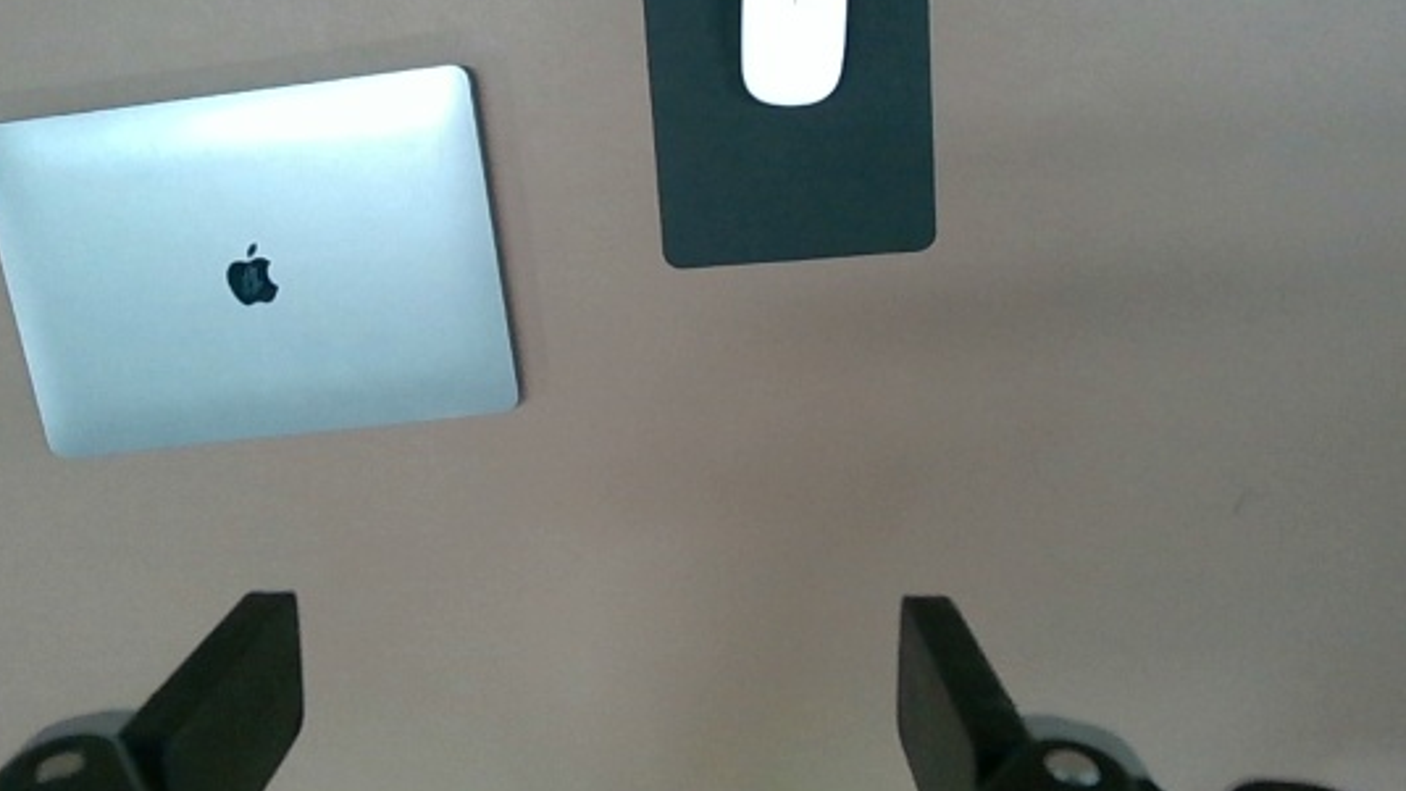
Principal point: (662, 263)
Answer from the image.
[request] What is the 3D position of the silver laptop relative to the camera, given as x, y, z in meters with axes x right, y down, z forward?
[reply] (-0.241, 0.000, 0.619)
